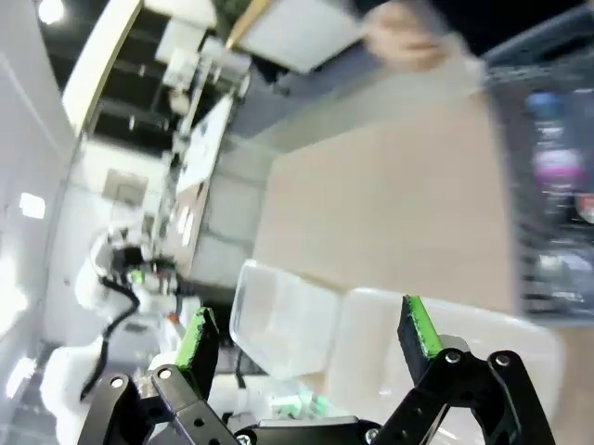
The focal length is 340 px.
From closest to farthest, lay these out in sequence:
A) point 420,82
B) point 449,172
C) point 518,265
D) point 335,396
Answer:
point 518,265 < point 449,172 < point 335,396 < point 420,82

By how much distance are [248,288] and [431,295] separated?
0.678 meters

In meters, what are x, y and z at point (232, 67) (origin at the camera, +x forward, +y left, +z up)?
(4.123, 0.876, 2.184)

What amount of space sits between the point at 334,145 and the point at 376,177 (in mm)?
201

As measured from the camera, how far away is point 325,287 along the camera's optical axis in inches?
27.90

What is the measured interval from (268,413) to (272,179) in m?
0.723

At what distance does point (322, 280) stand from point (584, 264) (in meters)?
0.522

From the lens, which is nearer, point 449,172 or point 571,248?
point 571,248

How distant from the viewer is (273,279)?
91.7 cm

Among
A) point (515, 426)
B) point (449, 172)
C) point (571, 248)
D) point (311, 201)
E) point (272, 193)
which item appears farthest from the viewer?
point (272, 193)

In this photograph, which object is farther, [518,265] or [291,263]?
[291,263]

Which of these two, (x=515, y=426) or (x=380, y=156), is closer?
(x=515, y=426)

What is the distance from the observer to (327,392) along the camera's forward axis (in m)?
0.619

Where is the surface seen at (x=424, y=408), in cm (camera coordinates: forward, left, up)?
(7.7, -3.4, -4.8)

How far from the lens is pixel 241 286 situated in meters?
1.090

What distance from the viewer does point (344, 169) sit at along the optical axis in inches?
29.41

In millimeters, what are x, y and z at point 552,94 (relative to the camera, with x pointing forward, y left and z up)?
(340, -350, 186)

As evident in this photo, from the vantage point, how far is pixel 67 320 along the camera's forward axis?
3742 mm

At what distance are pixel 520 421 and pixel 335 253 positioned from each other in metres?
0.642

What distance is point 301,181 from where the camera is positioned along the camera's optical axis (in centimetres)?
90.9

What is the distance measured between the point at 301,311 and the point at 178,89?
4094 millimetres

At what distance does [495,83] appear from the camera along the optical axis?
426 mm

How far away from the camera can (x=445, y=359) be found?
96 mm
